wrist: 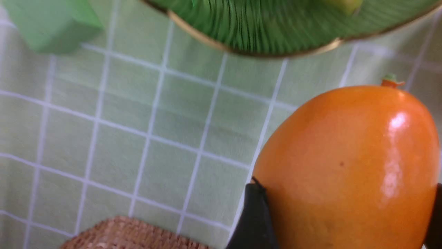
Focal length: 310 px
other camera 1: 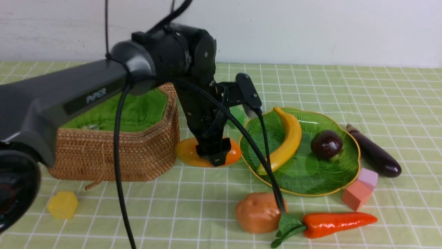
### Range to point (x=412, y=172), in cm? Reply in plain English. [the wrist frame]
The depth is 9.5 centimeters.

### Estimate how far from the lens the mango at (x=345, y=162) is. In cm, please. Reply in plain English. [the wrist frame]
It's about 9.6 centimeters away.

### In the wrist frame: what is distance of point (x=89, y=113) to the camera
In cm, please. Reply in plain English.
Estimated at 23.3 centimeters.

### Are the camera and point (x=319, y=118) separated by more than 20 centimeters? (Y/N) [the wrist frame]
N

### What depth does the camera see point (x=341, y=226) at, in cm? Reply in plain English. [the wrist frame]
Looks like 9.4 centimeters.

